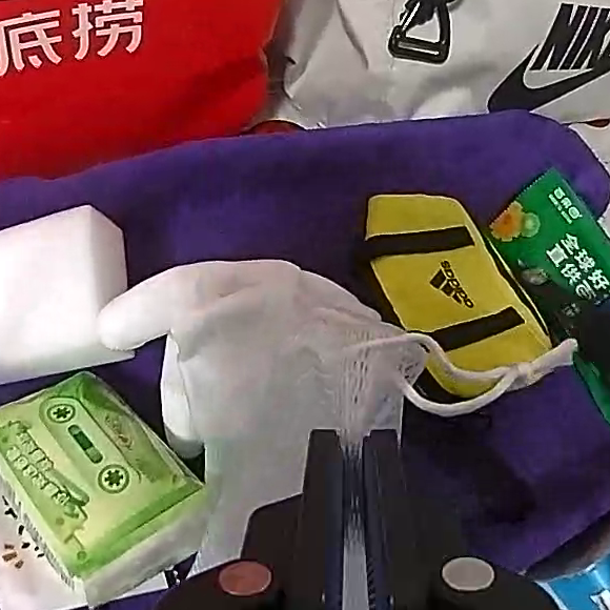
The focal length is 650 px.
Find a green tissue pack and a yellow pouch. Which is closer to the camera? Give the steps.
Green tissue pack: at (116, 510), depth ~ 17.6 cm
Yellow pouch: at (438, 278), depth ~ 28.7 cm
Comparison: 17.6 < 28.7
Closer to the camera: green tissue pack
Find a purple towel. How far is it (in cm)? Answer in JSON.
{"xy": [525, 467], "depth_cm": 27.0}
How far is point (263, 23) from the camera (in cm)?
26.4
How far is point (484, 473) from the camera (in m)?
0.264
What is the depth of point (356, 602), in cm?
12.4
